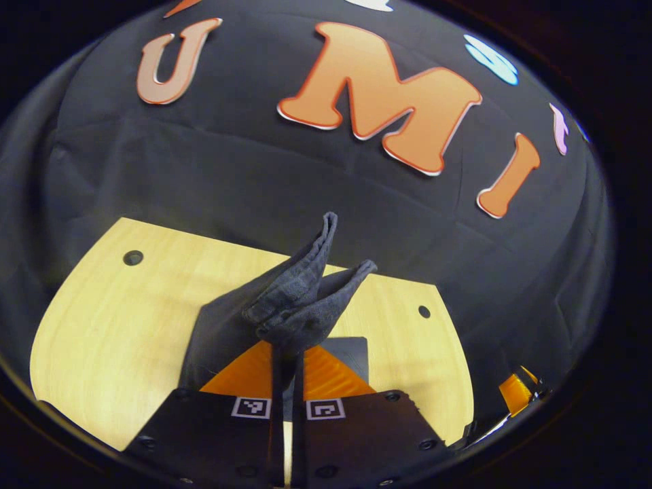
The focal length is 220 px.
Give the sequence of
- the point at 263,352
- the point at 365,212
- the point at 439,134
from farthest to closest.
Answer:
the point at 365,212, the point at 439,134, the point at 263,352

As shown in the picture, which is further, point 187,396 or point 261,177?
point 261,177

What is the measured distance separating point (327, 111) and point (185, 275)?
1.588 ft

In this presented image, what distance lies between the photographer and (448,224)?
55.2cm

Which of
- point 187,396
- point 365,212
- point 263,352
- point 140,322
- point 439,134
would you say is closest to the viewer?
point 187,396

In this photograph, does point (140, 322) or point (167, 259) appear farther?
point (167, 259)

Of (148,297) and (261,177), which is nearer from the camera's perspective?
(148,297)

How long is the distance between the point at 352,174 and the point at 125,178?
614 millimetres

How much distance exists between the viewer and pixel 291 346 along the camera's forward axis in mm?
121

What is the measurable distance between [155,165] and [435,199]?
71.1 centimetres

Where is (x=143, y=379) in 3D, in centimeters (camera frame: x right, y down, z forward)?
(-28.5, 25.9, 19.0)

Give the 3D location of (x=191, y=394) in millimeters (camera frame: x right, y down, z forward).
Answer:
(-51, 70, 55)

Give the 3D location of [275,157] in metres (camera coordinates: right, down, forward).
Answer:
(-0.099, -0.206, 0.410)

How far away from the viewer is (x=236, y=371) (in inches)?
3.48

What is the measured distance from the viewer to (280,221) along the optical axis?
1.711 ft

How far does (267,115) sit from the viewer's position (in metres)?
0.344

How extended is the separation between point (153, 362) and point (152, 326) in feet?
0.267

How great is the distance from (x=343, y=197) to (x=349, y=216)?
60 millimetres

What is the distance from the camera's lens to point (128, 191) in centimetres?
41.5

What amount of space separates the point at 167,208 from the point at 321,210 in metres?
0.419

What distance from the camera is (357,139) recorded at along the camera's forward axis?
1.289 ft

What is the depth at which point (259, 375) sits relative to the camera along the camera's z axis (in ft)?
0.289

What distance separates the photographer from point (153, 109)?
0.280 m
